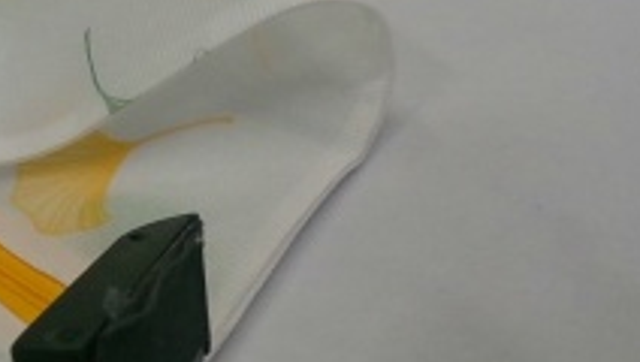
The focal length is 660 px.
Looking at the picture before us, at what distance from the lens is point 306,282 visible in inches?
6.30

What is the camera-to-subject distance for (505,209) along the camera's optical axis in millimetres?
167

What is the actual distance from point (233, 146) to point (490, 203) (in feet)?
0.239

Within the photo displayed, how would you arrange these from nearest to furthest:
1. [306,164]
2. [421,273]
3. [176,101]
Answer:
[421,273], [306,164], [176,101]

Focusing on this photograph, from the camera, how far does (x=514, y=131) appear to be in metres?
0.183

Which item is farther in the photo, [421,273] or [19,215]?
[19,215]

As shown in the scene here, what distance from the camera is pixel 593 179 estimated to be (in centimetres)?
17.0

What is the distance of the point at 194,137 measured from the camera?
0.632ft

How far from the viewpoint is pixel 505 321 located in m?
0.148

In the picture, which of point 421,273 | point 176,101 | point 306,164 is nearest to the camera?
point 421,273

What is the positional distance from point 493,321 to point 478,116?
64 mm

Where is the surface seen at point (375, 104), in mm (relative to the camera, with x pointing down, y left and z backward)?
(-22, -17, -191)

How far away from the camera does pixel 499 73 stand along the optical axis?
7.74 inches

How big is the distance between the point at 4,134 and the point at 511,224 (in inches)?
5.88

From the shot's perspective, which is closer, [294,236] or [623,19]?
[294,236]

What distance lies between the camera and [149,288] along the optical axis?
8.0 cm

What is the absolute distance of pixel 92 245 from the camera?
172 millimetres

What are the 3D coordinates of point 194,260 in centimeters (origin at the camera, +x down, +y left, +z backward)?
(1.1, 1.7, -9.4)

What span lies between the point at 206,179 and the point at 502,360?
3.59 inches

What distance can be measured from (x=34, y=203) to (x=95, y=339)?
128 millimetres

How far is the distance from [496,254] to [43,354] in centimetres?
11.6

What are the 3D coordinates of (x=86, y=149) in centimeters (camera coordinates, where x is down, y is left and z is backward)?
(-0.9, 6.6, -19.5)

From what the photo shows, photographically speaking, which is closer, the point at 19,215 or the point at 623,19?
the point at 19,215
